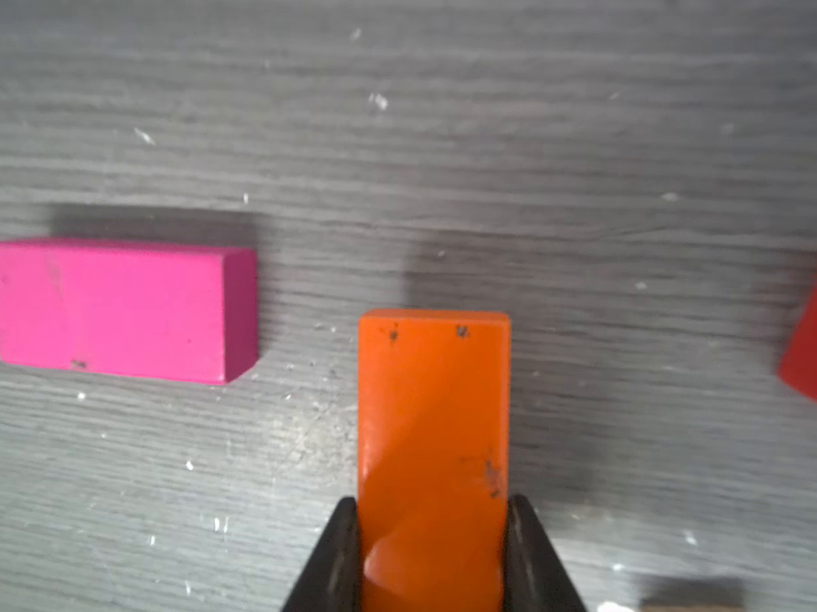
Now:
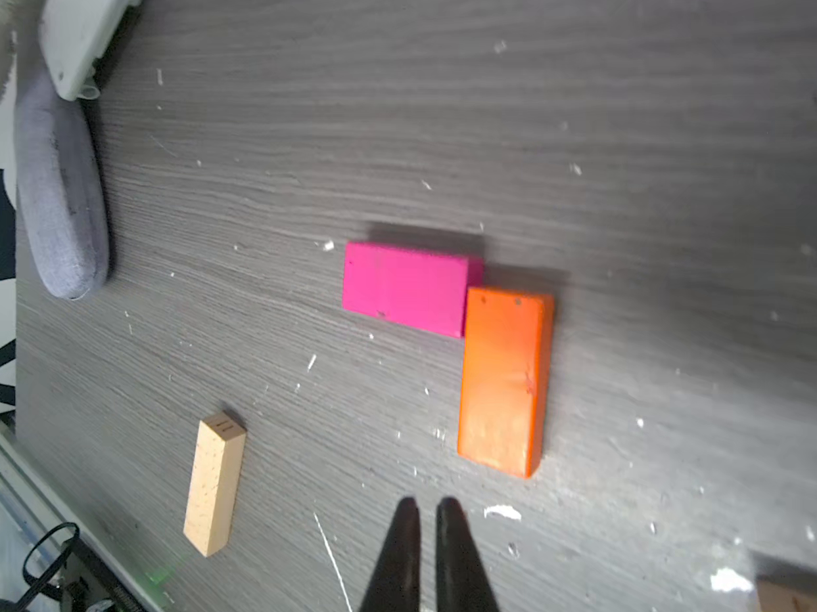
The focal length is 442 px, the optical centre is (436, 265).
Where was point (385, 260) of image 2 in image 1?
[70, 270]
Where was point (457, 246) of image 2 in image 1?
[207, 233]
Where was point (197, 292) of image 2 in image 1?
out of view
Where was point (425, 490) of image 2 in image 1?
[208, 610]
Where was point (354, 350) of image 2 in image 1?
[52, 423]
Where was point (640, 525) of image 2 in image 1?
hidden
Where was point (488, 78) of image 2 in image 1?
out of view
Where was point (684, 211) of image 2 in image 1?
[529, 156]
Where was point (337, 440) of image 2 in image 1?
[44, 570]
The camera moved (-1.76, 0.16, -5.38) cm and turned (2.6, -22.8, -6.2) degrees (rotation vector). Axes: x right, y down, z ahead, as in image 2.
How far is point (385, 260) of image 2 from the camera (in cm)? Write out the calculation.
Same point in image 1: (70, 270)
Lens distortion: small
Without the rotation = (70, 270) rotated by (-2.6, 22.8, 6.2) degrees = (302, 264)
Shift in x = 302 - 385 = -83 px
Pixels from centre = 302 - 436 = -134 px
Depth = (focal length * move right - pixels from centre * move ahead) / shift = (442 * (-1.76) - (-134) * (-5.38)) / (-83) = (-777.92 - 720.92) / (-83) = -1498.84 / (-83) = 18.1 cm
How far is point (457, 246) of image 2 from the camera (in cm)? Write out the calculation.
Same point in image 1: (207, 233)
Lens distortion: small
Without the rotation = (207, 233) rotated by (-2.6, 22.8, 6.2) degrees = (404, 243)
Shift in x = 404 - 457 = -53 px
Pixels from centre = 404 - 436 = -32 px
Depth = (focal length * move right - pixels from centre * move ahead) / shift = (442 * (-1.76) - (-32) * (-5.38)) / (-53) = (-777.92 - 172.16) / (-53) = -950.08 / (-53) = 17.9 cm
